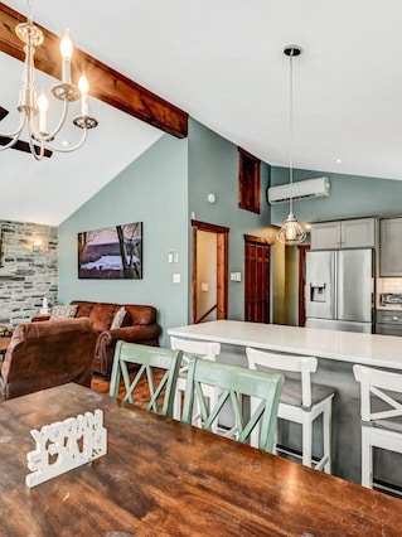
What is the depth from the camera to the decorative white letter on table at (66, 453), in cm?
117.7
